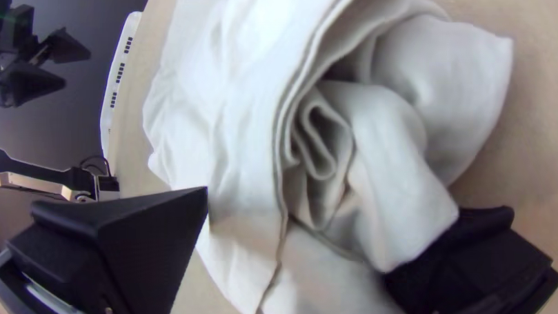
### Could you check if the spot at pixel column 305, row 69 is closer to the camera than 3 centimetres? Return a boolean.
false

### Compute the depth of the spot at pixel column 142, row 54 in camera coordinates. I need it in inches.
Depth: 15.2 inches.

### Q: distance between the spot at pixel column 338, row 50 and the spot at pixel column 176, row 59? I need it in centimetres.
Around 20.4 centimetres.

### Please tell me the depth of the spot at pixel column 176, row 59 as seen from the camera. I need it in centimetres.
Close to 21.7 centimetres.

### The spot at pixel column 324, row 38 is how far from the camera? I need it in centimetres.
Its depth is about 7.2 centimetres.

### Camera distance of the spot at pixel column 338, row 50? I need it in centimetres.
7.3 centimetres.

